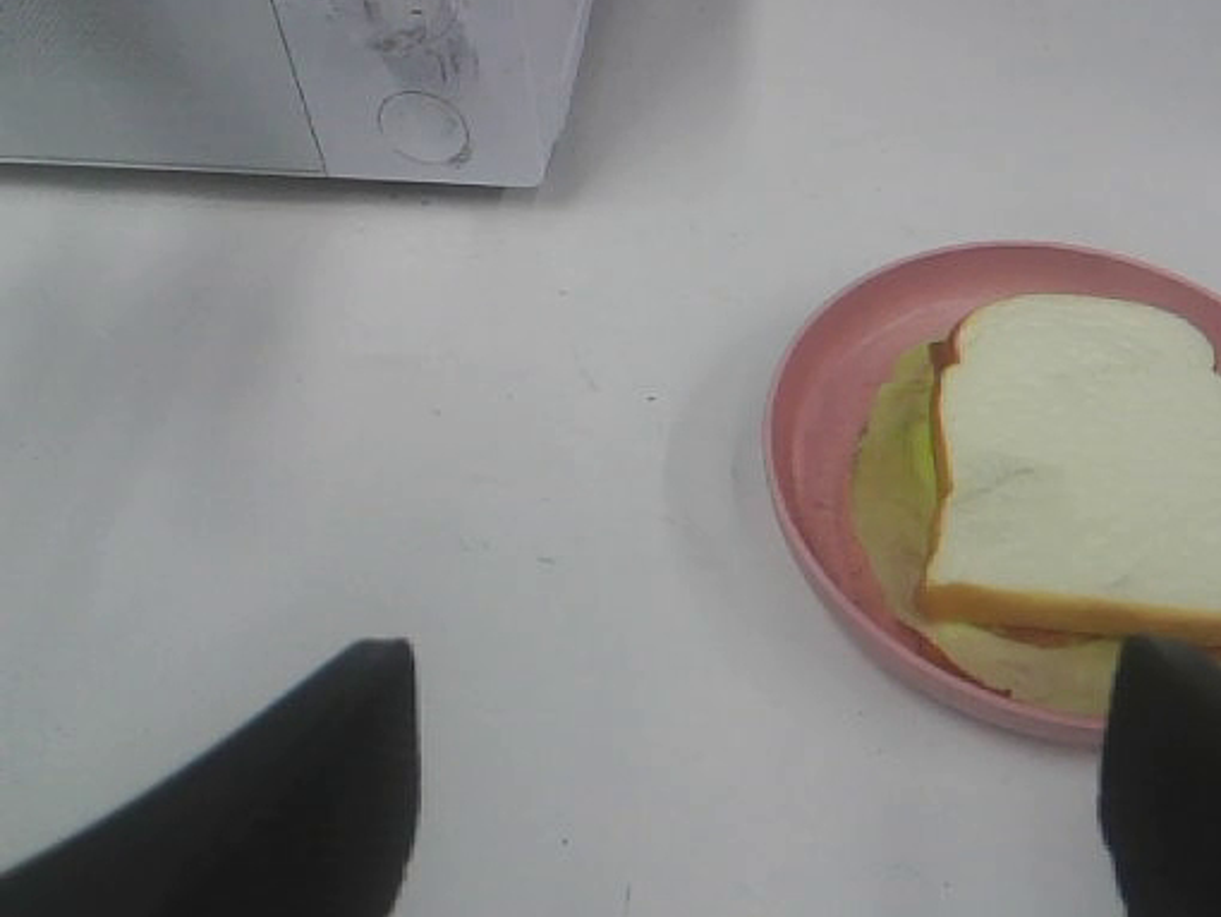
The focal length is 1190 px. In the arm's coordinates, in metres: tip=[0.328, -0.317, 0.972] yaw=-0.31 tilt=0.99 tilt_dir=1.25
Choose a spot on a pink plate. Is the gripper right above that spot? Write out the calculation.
Pink plate: pixel (827, 365)
Where the gripper would land: below the picture
Gap right in the picture ≈ 0.036 m
Gap up in the picture ≈ 0.235 m
Picture right, in the arm's axes = (cos(yaw), sin(yaw)) = (cos(-0.31), sin(-0.31)) = (0.952, -0.305)
Picture up, in the arm's axes = (-sin(yaw), cos(yaw)) = (0.305, 0.952)
Move = gap right * picture right + gap up * picture up = 0.036 * (0.952, -0.305) + 0.235 * (0.305, 0.952) = (0.106, 0.213) m
New position = tip + move = (0.328, -0.317) + (0.106, 0.213) = (0.434, -0.104) m
Length of the move = sqrt(0.106^2 + 0.213^2) = 0.238 m
Lined up (within 0.02 m)? 0.238 >= 0.02, so no
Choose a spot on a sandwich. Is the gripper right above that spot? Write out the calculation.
Sandwich: pixel (1092, 463)
Where the gripper would land: below the picture
Gap right in the picture ≈ 0.115 m
Gap up in the picture ≈ 0.165 m
Picture right, in the arm's axes = (cos(yaw), sin(yaw)) = (cos(-0.31), sin(-0.31)) = (0.952, -0.305)
Picture up, in the arm's axes = (-sin(yaw), cos(yaw)) = (0.305, 0.952)
Move = gap right * picture right + gap up * picture up = 0.115 * (0.952, -0.305) + 0.165 * (0.305, 0.952) = (0.160, 0.122) m
New position = tip + move = (0.328, -0.317) + (0.160, 0.122) = (0.488, -0.195) m
Length of the move = sqrt(0.160^2 + 0.122^2) = 0.201 m
Lined up (within 0.02 m)? 0.201 >= 0.02, so no
